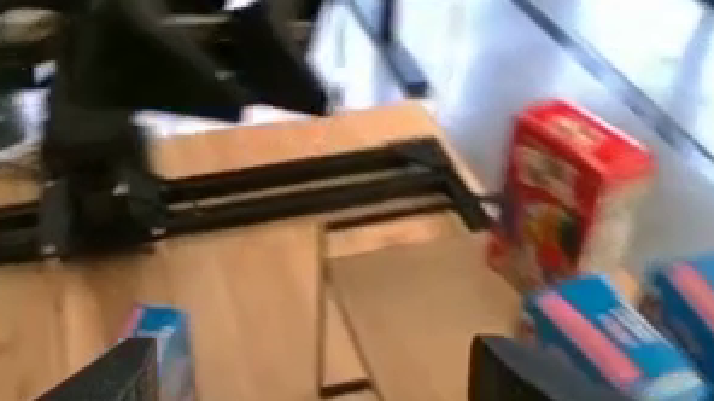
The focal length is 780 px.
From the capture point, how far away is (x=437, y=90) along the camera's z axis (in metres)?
2.819

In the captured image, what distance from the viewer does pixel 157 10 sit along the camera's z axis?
12.09 inches

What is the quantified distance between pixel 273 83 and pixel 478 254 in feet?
0.874

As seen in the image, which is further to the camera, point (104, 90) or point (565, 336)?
point (565, 336)

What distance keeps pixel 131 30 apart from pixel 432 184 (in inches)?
23.14

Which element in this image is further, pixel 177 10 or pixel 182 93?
pixel 177 10

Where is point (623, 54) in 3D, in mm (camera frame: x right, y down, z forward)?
(963, -534, 3059)

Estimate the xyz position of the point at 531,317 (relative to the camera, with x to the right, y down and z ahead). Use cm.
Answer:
(7.7, 5.3, 36.5)

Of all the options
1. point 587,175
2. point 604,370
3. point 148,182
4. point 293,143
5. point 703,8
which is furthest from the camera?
point 703,8

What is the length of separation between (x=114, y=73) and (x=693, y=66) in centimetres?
301.3

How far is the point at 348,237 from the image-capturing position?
0.805 metres

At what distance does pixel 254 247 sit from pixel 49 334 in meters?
0.218

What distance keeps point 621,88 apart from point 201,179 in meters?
2.315

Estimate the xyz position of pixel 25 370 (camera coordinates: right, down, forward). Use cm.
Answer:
(-28.7, 14.7, 63.9)

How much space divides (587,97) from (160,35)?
2.646m

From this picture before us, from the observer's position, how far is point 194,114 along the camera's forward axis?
30.2 cm

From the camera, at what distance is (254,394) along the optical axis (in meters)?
0.640

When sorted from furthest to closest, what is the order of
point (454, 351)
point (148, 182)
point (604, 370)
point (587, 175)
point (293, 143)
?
point (293, 143), point (148, 182), point (454, 351), point (587, 175), point (604, 370)

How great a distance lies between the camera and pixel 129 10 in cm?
30.0

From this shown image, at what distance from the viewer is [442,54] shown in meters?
3.039

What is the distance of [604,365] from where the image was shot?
0.333m

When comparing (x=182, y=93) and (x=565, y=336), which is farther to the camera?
(x=565, y=336)

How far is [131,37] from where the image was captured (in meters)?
0.306
